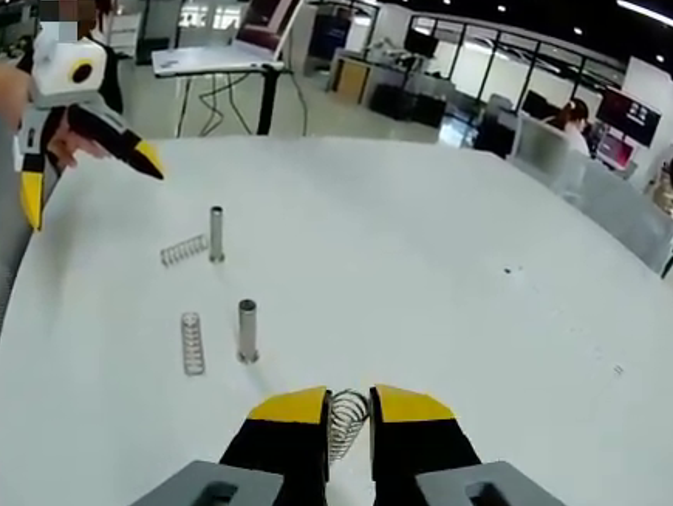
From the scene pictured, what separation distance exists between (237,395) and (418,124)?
4.908 meters

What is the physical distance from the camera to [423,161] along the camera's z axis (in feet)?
2.393

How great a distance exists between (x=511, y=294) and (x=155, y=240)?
42.1cm

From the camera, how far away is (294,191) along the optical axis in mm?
465

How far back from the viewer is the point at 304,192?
0.467 m

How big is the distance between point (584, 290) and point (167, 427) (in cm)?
57.0

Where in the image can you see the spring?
[345, 423]

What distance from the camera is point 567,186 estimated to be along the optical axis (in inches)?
34.09

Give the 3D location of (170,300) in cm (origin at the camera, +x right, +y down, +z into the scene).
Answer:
(-14.3, 4.2, 25.7)

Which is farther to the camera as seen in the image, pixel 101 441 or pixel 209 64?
pixel 209 64

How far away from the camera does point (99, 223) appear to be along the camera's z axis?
0.314 metres

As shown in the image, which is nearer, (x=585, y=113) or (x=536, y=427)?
(x=536, y=427)

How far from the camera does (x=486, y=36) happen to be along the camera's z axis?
419.8 cm

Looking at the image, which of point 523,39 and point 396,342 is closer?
point 396,342

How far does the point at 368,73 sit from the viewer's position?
424.2 cm

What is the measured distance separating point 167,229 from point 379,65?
4.798m

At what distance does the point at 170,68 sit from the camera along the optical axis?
1.554ft

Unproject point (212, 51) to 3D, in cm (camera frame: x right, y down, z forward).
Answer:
(-30.5, -49.3, 65.7)
